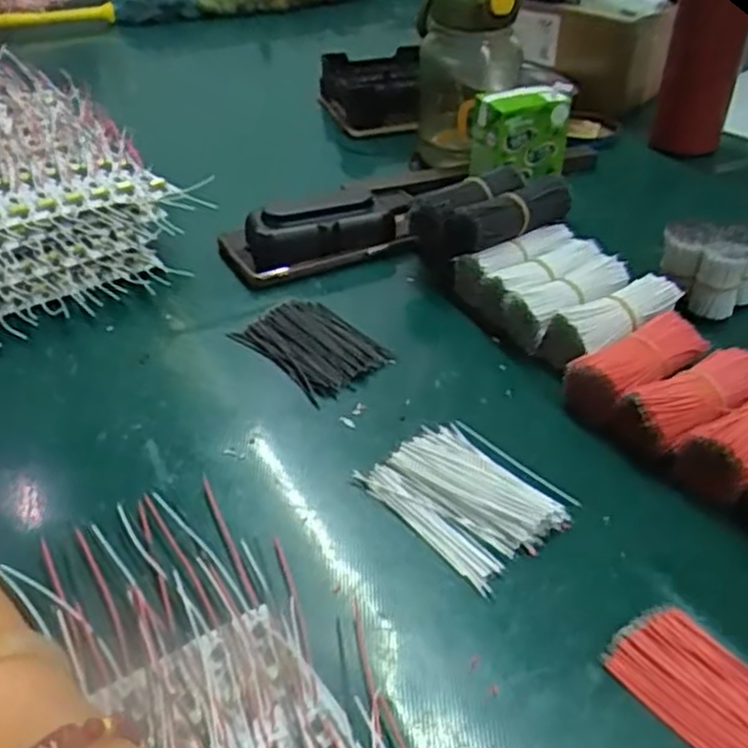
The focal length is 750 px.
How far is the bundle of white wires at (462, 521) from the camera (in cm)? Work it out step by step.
Opposite edges: (406, 440), (535, 555)
Actual size ≈ 8.5 cm
Size in pixels = sqrt((535 - 406)^2 + (555 - 440)^2) = 173 px
Distance = focal length * actual size / size in pixels = 750 * 8.5 / 173 = 36.8 cm
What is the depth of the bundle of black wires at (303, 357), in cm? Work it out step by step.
Opposite edges: (228, 335), (394, 359)
Actual size ≈ 10.5 cm
Size in pixels = sqrt((394 - 228)^2 + (359 - 335)^2) = 168 px
Distance = focal length * actual size / size in pixels = 750 * 10.5 / 168 = 46.9 cm
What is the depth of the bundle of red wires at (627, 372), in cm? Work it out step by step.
Opposite edges: (567, 411), (691, 323)
Actual size ≈ 8.7 cm
Size in pixels = sqrt((691 - 567)^2 + (411 - 323)^2) = 152 px
Distance = focal length * actual size / size in pixels = 750 * 8.7 / 152 = 42.9 cm
